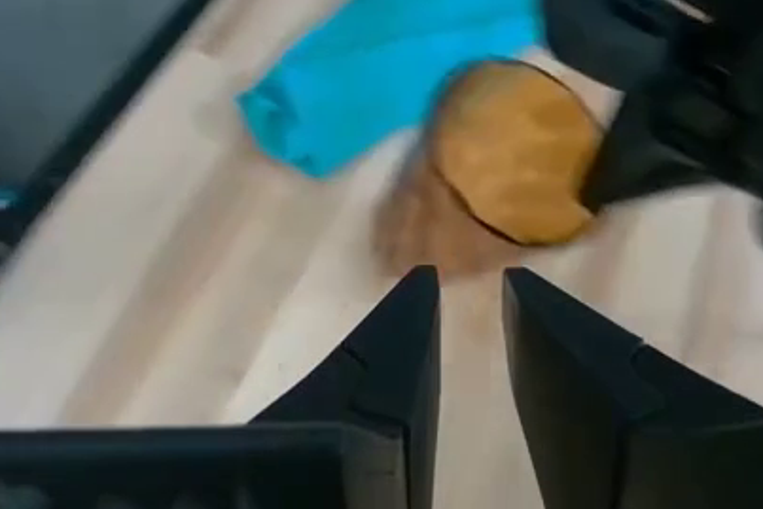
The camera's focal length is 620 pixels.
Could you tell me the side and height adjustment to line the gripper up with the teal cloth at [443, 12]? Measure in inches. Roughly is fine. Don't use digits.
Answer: Left zero inches, up one inch
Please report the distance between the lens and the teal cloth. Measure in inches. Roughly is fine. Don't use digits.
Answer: Seventeen inches
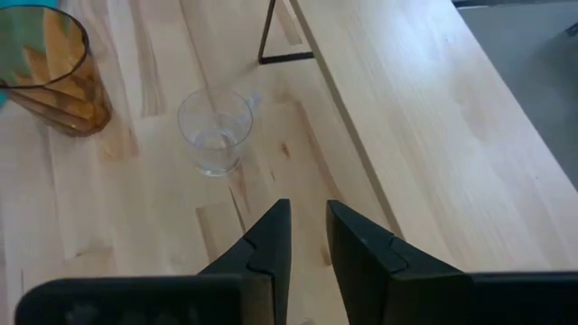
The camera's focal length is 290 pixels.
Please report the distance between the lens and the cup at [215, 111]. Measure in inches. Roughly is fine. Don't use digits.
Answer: Fifteen inches
